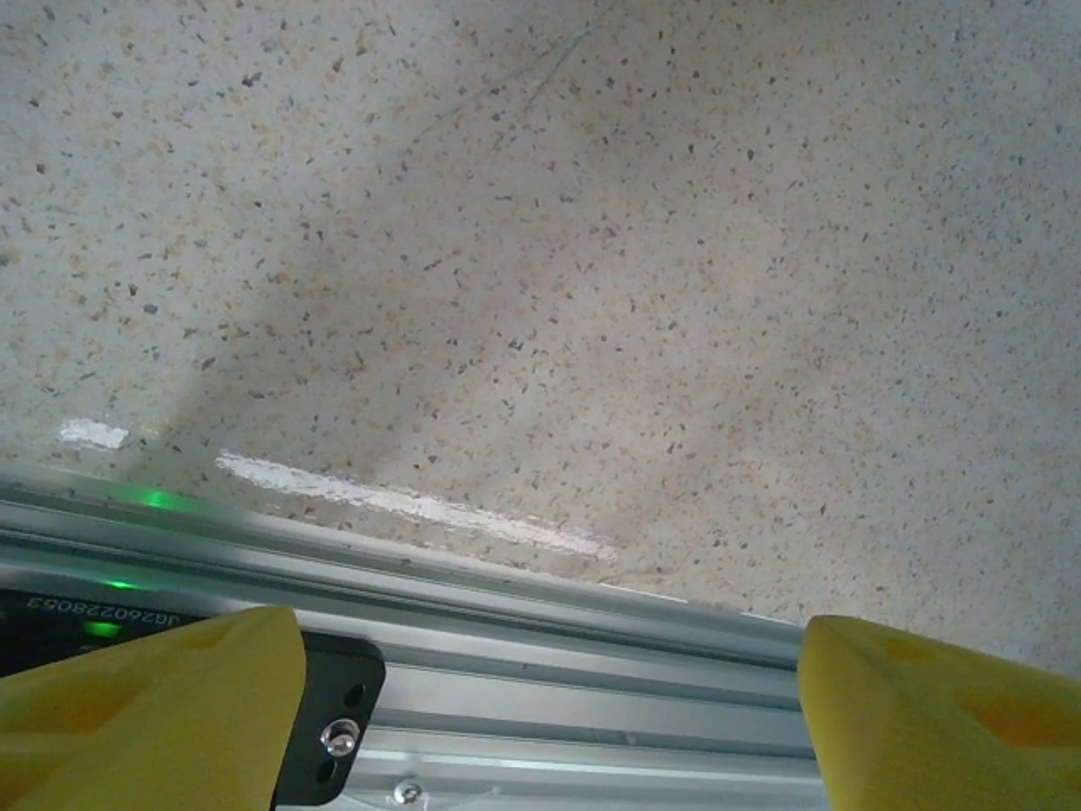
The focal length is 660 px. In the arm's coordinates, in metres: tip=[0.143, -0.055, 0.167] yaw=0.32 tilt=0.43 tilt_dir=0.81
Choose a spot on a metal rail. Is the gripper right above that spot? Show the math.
Metal rail: at (558, 668)
Where the gripper would land: (383, 388)
Offset right in the image ~ 0.069 m
Offset up in the image ~ -0.138 m
Image right, in the arm's axes = (cos(yaw), sin(yaw)) = (cos(0.32), sin(0.32)) = (0.949, 0.315)
Image up, in the arm's axes = (-sin(yaw), cos(yaw)) = (-0.315, 0.949)
Move = offset right * image right + offset up * image up = 0.069 * (0.949, 0.315) + (-0.138) * (-0.315, 0.949) = (0.109, -0.109) m
Target = tip + move = (0.143, -0.055) + (0.109, -0.109) = (0.252, -0.164) m
Length of the move = sqrt(0.109**2 + (-0.109)**2) = 0.154 m
Lined up (within 0.02 m)? 0.154 >= 0.02, so no
